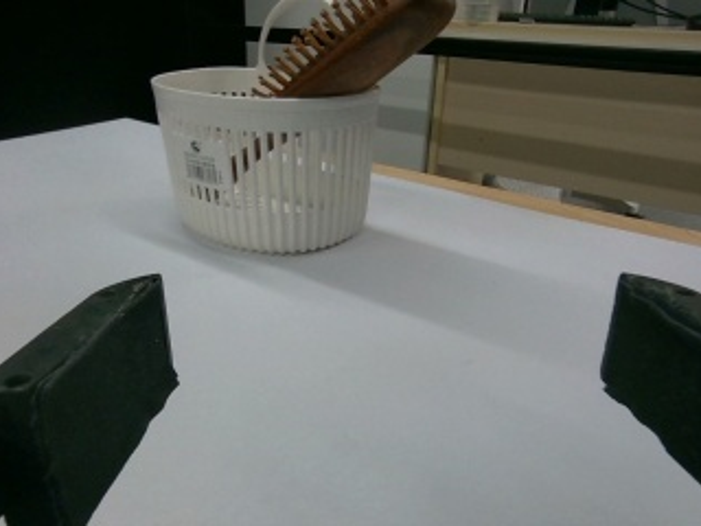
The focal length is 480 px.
est. length of the basket at [270, 156]:
13.4cm.
the basket at [270, 156] / the wooden hairbrush at [364, 36] distance:
8.5cm.
the basket at [270, 156] depth (from camera):
27.9cm.
